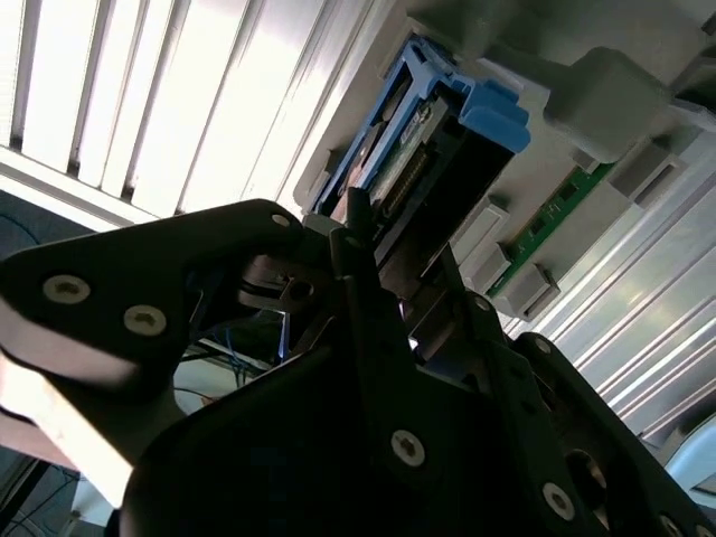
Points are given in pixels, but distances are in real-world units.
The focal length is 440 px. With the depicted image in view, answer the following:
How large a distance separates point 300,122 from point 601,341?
308mm

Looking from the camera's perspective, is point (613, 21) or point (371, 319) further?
point (613, 21)

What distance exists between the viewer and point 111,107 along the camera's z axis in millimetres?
295

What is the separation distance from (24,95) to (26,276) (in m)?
0.31

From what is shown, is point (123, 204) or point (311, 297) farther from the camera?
point (123, 204)

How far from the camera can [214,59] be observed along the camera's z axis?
276 mm

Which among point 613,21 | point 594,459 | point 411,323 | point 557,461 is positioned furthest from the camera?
point 613,21

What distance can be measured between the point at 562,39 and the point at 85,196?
1.115 feet

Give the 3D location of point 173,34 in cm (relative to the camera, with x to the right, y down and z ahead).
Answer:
(-11.3, -14.3, 27.0)

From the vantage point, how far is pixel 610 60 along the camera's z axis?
0.454 feet

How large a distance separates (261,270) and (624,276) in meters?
0.33

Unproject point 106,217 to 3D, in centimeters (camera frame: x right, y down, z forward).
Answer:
(-19.3, -3.7, 33.8)

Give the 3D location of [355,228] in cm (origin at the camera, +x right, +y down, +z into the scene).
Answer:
(-0.1, -1.0, 12.5)

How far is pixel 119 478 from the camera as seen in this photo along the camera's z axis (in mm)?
64

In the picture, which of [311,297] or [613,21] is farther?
[613,21]

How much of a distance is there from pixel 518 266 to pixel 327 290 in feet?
0.74

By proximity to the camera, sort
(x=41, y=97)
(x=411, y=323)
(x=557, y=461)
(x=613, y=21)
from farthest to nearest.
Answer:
(x=41, y=97) → (x=613, y=21) → (x=411, y=323) → (x=557, y=461)

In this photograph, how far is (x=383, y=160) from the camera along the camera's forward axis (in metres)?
0.17

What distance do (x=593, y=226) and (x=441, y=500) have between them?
30.1 cm

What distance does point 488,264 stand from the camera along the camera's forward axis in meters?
0.32

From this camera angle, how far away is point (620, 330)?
1.219 ft

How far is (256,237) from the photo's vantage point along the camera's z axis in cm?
10.1

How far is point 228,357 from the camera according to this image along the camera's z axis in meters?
1.33
